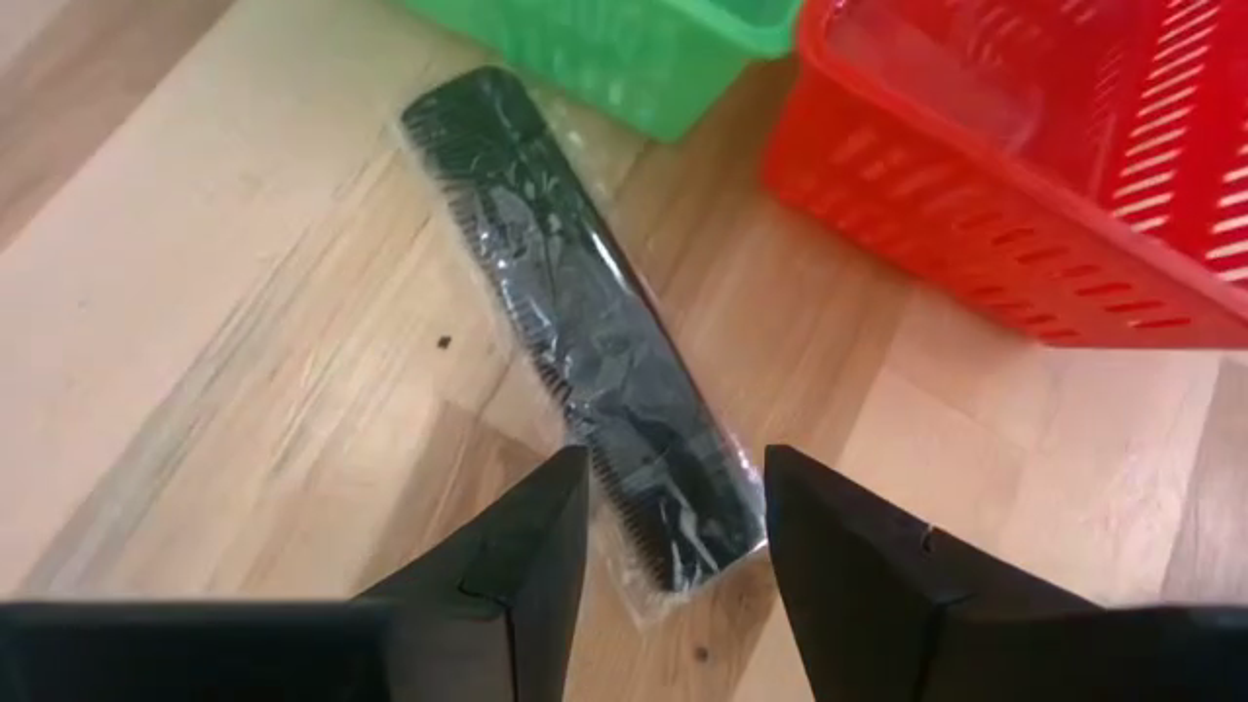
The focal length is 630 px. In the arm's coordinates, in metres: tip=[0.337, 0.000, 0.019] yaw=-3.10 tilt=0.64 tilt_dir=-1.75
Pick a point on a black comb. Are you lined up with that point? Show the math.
Black comb: at (673, 474)
Where the gripper would land if lowered vertically: (655, 480)
Gap right in the picture ≈ 0.004 m
Gap up in the picture ≈ 0.001 m
Picture right, in the arm's axes = (cos(yaw), sin(yaw)) = (cos(-3.10), sin(-3.10)) = (-0.999, -0.042)
Picture up, in the arm's axes = (-sin(yaw), cos(yaw)) = (0.042, -0.999)
Move = gap right × picture right + gap up × picture up = 0.004 × (-0.999, -0.042) + 0.001 × (0.042, -0.999) = (-0.004, -0.001) m
Goal = tip + move = (0.337, 0.000) + (-0.004, -0.001) = (0.333, -0.001) m
Distance to move = √((-0.004)² + (-0.001)²) = 0.004 m
Lined up (within 0.02 m)? 0.004 < 0.02, so yes
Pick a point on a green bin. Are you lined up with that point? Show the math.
Green bin: at (648, 57)
Where the gripper would land if lowered vertically: (655, 480)
Gap right in the picture ≈ -0.007 m
Gap up in the picture ≈ 0.076 m
Picture right, in the arm's axes = (cos(yaw), sin(yaw)) = (cos(-3.10), sin(-3.10)) = (-0.999, -0.042)
Picture up, in the arm's axes = (-sin(yaw), cos(yaw)) = (0.042, -0.999)
Move = gap right × picture right + gap up × picture up = -0.007 × (-0.999, -0.042) + 0.076 × (0.042, -0.999) = (0.010, -0.076) m
Goal = tip + move = (0.337, 0.000) + (0.010, -0.076) = (0.347, -0.076) m
Distance to move = √(0.010² + (-0.076)²) = 0.077 m
Lined up (within 0.02 m)? 0.077 ≥ 0.02, so no
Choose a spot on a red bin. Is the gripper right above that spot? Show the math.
Red bin: at (968, 143)
Where the gripper would land if lowered vertically: (655, 480)
Gap right in the picture ≈ 0.041 m
Gap up in the picture ≈ 0.049 m
Picture right, in the arm's axes = (cos(yaw), sin(yaw)) = (cos(-3.10), sin(-3.10)) = (-0.999, -0.042)
Picture up, in the arm's axes = (-sin(yaw), cos(yaw)) = (0.042, -0.999)
Move = gap right × picture right + gap up × picture up = 0.041 × (-0.999, -0.042) + 0.049 × (0.042, -0.999) = (-0.039, -0.051) m
Goal = tip + move = (0.337, 0.000) + (-0.039, -0.051) = (0.298, -0.051) m
Distance to move = √((-0.039)² + (-0.051)²) = 0.064 m
Lined up (within 0.02 m)? 0.064 ≥ 0.02, so no
